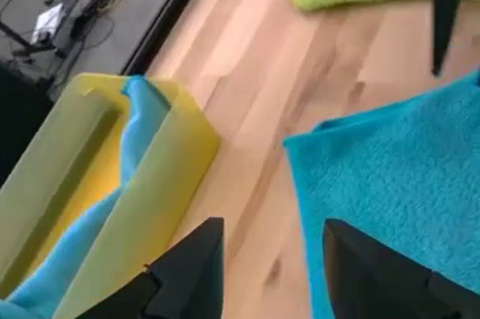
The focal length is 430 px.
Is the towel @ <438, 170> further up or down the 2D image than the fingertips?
Up.
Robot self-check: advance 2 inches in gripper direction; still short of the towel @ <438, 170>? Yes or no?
Yes.
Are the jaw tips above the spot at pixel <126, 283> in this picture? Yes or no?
Yes.
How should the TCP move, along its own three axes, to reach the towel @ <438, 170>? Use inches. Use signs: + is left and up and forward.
(-4.3, -1.3, 5.3)
